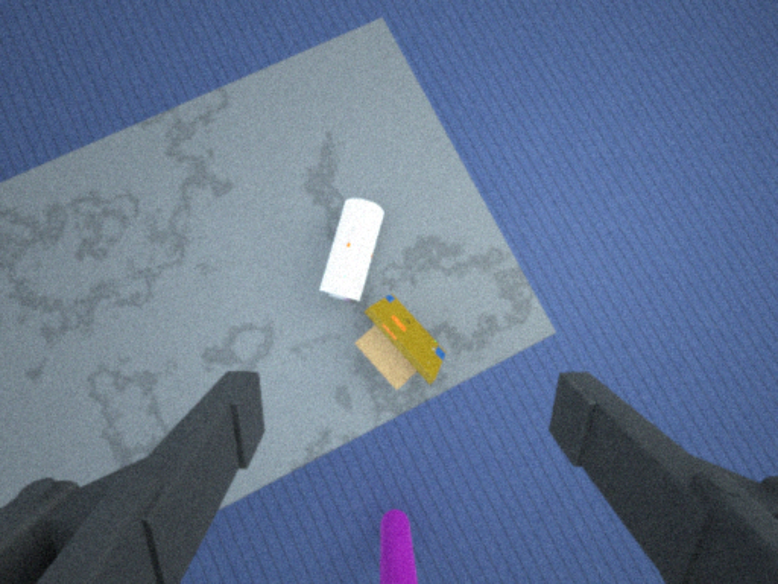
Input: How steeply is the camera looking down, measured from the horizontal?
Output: 83°
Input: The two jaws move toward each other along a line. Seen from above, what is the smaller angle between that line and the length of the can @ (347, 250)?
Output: 76°
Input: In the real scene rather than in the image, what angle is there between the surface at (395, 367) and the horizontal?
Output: 0°
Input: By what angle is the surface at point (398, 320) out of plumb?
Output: 25°
